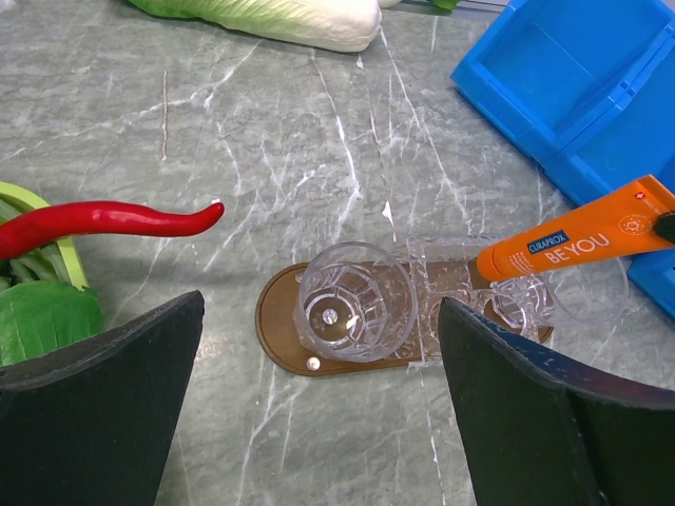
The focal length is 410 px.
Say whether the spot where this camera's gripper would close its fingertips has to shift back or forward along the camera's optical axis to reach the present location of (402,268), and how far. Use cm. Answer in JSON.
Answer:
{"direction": "forward", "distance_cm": 15.9}

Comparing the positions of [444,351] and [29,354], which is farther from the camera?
[29,354]

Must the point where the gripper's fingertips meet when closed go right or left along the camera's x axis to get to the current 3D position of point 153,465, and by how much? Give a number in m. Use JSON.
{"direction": "left", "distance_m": 0.044}

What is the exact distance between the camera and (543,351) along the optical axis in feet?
0.311

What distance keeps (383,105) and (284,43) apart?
0.136m

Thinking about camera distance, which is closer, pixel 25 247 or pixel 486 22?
pixel 25 247

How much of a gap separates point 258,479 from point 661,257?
1.536 ft

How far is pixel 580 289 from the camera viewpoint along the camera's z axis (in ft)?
1.565

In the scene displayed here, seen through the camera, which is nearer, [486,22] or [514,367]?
[514,367]

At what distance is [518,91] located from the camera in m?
0.547

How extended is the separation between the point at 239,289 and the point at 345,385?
5.15 inches

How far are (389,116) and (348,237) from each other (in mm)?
165

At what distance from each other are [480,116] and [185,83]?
0.353 meters

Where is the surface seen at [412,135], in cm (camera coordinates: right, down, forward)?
(9.0, -14.1, 48.4)

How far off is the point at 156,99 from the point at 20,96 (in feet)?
0.392

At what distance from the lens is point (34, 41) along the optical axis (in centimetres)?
40.4

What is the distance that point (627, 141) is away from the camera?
1.867 ft

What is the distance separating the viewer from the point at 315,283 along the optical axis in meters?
0.348

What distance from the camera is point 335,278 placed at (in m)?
0.354

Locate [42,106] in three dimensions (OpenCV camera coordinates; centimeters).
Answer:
(-27.8, -14.1, 38.7)

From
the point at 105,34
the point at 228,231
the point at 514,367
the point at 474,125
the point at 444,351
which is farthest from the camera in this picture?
the point at 474,125

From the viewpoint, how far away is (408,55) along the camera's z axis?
521 millimetres

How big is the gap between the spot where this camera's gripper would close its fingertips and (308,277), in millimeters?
144

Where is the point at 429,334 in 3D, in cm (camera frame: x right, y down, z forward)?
(6.8, 5.7, 29.9)

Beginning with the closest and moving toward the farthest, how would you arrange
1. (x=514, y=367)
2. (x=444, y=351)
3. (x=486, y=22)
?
(x=514, y=367), (x=444, y=351), (x=486, y=22)

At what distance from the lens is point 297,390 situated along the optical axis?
1.202 ft

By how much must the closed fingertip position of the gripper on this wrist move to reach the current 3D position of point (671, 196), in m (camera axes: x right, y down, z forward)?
(0.165, -0.046, 0.044)
